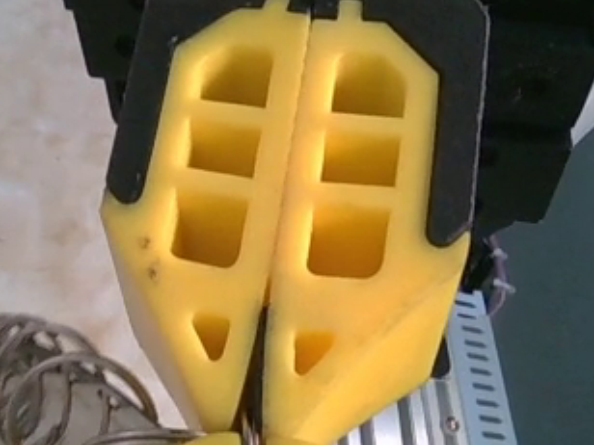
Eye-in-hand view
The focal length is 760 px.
1. Camera-to-surface at (186, 218) range? In cm, please.
10.7 cm
2. Compute the norm of the vector from the surface at (209, 235) to the surface at (110, 6). In cm, please.
5.9 cm
3. In terms of distance to the camera, which is greater: the surface at (18, 87) or the surface at (110, 6)?
the surface at (18, 87)
4. Work out how far the surface at (186, 218) is from the surface at (68, 139). In cm, please.
39.6 cm
5. Which sits in front relative to the camera, the surface at (355, 41) or the surface at (68, 139)?
the surface at (355, 41)
